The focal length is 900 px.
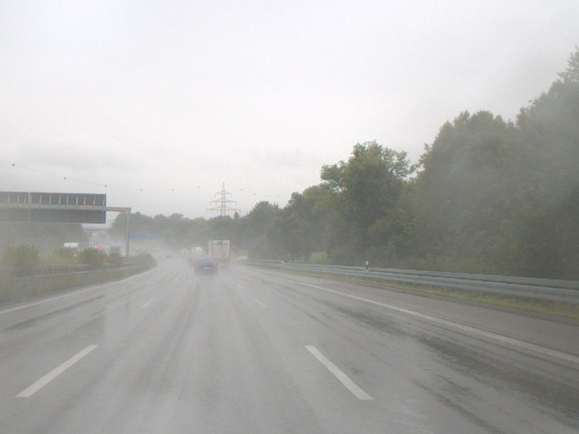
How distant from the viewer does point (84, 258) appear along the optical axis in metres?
56.7

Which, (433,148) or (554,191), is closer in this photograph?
(554,191)

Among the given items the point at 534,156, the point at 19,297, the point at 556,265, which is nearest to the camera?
the point at 19,297

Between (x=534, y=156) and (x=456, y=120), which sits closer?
(x=534, y=156)

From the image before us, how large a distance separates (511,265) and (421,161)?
4221 cm

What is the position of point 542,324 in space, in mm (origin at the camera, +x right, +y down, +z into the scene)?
(5802, 2364, 20996)

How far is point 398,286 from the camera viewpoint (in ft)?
139

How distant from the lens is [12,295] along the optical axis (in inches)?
1210

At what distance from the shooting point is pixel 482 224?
225 feet

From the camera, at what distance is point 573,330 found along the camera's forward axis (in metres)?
19.4

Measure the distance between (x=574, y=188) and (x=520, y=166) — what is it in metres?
13.5

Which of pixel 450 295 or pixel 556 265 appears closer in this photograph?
pixel 450 295

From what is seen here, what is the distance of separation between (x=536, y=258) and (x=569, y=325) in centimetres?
1763

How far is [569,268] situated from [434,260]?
23.5 m

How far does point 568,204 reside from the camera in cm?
3833

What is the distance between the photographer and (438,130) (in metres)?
79.7

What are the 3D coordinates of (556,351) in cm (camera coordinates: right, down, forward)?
(448, 215, 1536)

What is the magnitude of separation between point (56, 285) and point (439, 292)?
675 inches

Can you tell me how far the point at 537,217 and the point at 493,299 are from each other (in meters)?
8.98

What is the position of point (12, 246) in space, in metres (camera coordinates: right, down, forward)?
(-11.08, 1.10, 35.44)

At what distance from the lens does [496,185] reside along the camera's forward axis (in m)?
55.1

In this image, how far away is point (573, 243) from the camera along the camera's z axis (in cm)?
4064

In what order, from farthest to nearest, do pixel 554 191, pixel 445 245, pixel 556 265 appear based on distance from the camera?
pixel 445 245
pixel 554 191
pixel 556 265
